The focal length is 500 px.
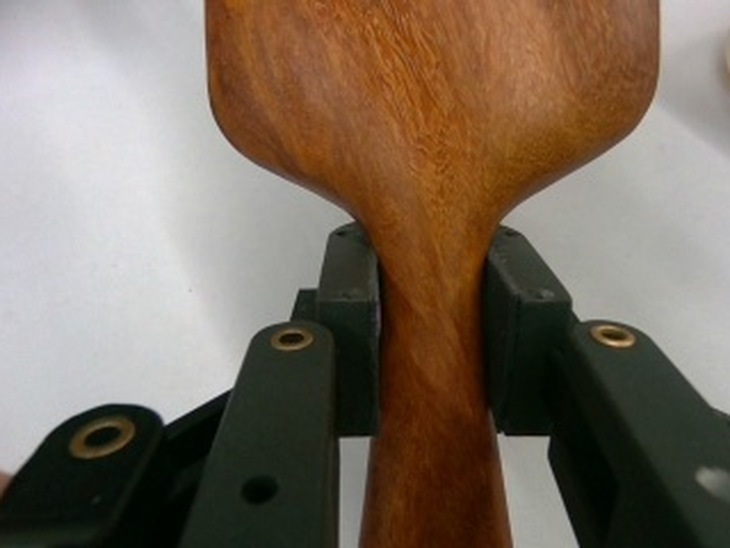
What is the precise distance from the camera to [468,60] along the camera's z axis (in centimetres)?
8.5

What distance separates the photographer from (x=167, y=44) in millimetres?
232

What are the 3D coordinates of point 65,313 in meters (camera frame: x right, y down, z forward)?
(-0.096, 0.013, 0.163)

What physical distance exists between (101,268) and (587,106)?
15.7 cm

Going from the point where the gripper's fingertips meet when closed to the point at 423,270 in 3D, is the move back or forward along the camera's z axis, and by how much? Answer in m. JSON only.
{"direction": "back", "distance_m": 0.023}

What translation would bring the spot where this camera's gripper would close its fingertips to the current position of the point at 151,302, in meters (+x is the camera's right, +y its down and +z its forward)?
(-0.083, 0.003, 0.052)

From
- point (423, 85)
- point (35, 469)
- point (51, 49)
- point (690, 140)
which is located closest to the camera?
point (35, 469)

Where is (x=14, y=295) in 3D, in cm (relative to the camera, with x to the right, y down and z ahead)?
(-11.5, 0.7, 16.8)

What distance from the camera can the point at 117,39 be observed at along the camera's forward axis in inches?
9.24

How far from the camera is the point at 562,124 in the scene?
3.44 inches

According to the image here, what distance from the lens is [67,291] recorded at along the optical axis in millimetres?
167

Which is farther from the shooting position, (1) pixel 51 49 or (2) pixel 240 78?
(1) pixel 51 49

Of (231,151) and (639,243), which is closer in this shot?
(639,243)

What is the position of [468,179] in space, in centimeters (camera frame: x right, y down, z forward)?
(1.9, -1.7, 8.8)

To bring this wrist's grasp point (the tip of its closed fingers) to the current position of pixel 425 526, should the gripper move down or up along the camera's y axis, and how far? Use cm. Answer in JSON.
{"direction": "down", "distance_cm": 3.7}

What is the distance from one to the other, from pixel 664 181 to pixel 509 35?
13.2cm

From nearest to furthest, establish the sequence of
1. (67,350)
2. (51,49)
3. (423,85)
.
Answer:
1. (423,85)
2. (67,350)
3. (51,49)

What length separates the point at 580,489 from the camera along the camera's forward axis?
68 millimetres

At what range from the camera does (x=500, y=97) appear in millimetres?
86

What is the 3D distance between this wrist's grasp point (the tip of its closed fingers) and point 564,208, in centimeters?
9.2

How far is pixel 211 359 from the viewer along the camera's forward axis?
0.153 metres

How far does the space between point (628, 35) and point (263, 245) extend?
124mm

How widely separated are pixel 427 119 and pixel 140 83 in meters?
0.180

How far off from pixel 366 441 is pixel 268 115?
0.090 meters

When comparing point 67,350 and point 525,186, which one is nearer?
point 525,186

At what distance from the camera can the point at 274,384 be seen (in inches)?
2.53

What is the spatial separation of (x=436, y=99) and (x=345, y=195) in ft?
0.077
